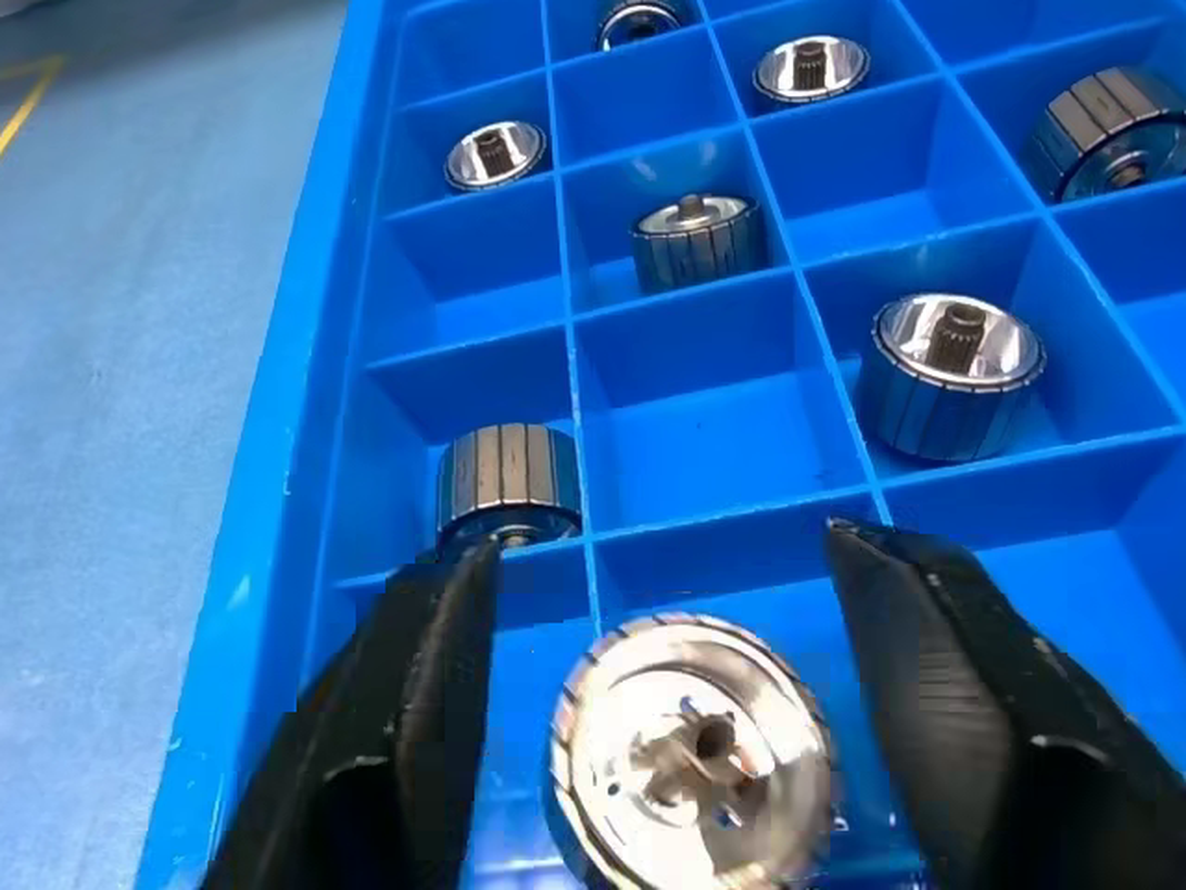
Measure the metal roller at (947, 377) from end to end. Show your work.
Real size ≈ 3.3 cm
Opposite edges: (868, 351), (1026, 404)
Size in the image = √((1026 − 868)² + (404 − 351)²) = 167 px
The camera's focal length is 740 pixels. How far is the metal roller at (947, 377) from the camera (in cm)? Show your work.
Distance from the camera = focal length × real size ÷ size in the image = 740 × 3.3 ÷ 167 = 14.6 cm
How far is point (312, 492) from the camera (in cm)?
13.8
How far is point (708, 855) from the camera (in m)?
0.095
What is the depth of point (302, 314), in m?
0.159
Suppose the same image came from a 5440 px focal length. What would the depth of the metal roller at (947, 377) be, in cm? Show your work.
Distance from the camera = focal length × real size ÷ size in the image = 5440 × 3.3 ÷ 167 = 107.5 cm
